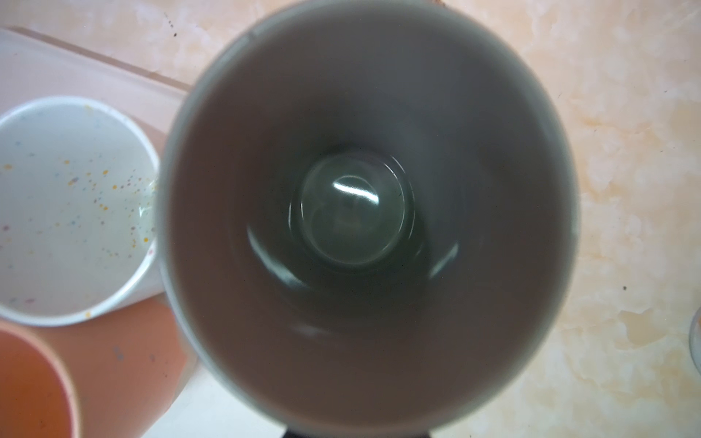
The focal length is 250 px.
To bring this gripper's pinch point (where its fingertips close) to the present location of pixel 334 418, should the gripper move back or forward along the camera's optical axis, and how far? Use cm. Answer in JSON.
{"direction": "back", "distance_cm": 3.6}

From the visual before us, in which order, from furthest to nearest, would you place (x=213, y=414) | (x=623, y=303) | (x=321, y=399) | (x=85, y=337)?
(x=623, y=303), (x=213, y=414), (x=85, y=337), (x=321, y=399)

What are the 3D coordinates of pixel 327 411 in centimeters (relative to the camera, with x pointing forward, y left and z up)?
(6.0, 0.6, -4.6)

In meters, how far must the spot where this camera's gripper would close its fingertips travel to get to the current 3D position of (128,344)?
0.114

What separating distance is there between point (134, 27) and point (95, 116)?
0.512 feet

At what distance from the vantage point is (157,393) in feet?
0.450

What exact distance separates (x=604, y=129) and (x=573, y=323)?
0.160 m

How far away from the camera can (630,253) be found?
209mm

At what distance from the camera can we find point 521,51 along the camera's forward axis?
0.219 metres

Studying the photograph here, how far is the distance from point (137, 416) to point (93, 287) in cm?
6.6

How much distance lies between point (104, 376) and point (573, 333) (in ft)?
1.007

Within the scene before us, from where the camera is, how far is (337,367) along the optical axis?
0.075 metres

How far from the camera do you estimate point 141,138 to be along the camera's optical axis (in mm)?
105

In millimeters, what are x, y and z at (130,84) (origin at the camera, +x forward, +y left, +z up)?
(200, 182, 94)

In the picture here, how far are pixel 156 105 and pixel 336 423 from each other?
247mm

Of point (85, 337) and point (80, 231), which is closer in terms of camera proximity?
point (85, 337)

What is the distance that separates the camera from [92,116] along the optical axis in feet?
0.368

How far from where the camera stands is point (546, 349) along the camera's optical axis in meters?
0.201

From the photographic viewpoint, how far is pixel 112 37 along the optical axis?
0.206 m

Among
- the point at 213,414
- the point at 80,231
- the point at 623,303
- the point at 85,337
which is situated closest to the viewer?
the point at 85,337

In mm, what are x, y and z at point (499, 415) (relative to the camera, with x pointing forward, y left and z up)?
(196, -116, -155)

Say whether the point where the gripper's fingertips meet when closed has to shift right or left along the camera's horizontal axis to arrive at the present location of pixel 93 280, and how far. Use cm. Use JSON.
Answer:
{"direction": "left", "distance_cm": 14.0}

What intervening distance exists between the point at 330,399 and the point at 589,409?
261 millimetres

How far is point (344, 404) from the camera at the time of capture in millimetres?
62

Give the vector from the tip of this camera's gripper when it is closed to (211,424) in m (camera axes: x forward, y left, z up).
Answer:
(0.091, 0.106, -0.102)

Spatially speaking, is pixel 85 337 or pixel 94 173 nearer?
pixel 85 337

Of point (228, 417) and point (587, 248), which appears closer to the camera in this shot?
point (228, 417)
